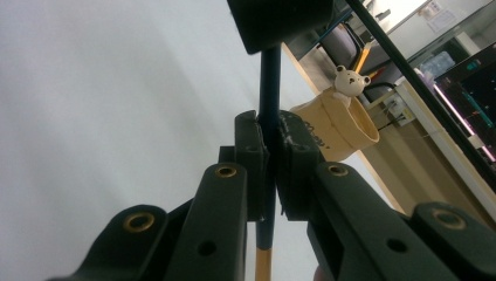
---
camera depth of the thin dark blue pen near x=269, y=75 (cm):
9
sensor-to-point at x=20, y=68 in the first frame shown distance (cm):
14
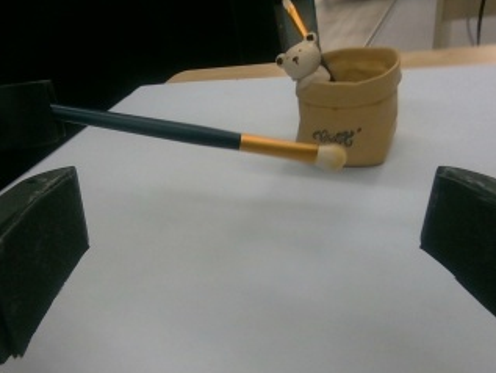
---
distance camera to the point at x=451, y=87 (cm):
35
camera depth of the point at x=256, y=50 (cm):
147
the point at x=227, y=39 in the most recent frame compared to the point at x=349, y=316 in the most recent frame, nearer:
point at x=349, y=316 in the most recent frame
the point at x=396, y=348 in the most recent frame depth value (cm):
18
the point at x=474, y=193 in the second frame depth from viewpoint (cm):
7
